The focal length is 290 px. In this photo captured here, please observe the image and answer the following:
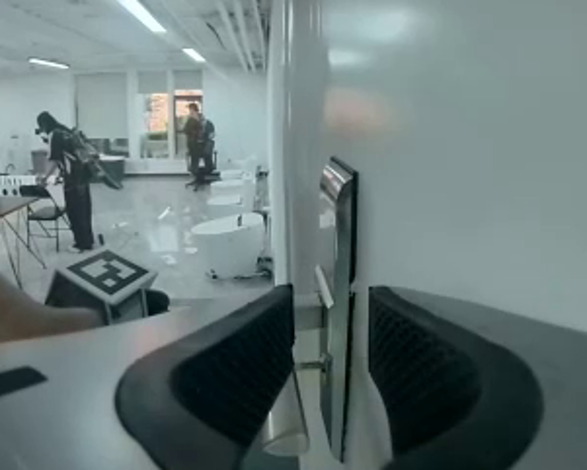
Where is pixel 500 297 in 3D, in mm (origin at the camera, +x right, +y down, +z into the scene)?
(55, 20, 72)

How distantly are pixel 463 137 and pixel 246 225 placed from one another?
273.0 cm

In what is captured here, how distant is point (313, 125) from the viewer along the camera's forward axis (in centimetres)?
31.2

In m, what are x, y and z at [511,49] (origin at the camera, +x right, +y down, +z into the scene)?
(0.053, -0.042, 0.050)

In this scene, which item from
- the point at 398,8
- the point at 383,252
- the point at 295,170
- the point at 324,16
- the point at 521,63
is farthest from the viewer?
the point at 295,170

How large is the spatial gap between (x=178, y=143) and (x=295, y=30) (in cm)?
422.3

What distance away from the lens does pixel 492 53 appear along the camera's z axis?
56mm

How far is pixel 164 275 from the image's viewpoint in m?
2.817

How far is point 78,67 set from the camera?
10.351ft

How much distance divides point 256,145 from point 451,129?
442.0cm

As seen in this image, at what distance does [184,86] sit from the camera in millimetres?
3639

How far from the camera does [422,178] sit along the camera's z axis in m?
0.107

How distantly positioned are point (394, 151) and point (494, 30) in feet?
0.255

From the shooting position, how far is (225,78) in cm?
370.3

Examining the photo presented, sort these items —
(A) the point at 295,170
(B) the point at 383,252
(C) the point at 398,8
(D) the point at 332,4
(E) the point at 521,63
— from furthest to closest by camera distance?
(A) the point at 295,170, (D) the point at 332,4, (B) the point at 383,252, (C) the point at 398,8, (E) the point at 521,63

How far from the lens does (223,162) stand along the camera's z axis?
169.07 inches

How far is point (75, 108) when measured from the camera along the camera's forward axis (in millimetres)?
3466

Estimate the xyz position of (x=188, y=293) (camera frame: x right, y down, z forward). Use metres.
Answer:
(-0.904, 0.526, 2.605)

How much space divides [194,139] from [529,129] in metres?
4.465

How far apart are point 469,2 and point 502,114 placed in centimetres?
3.6

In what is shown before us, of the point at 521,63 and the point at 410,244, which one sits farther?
the point at 410,244

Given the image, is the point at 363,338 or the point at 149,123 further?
the point at 149,123

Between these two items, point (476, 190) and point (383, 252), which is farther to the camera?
point (383, 252)
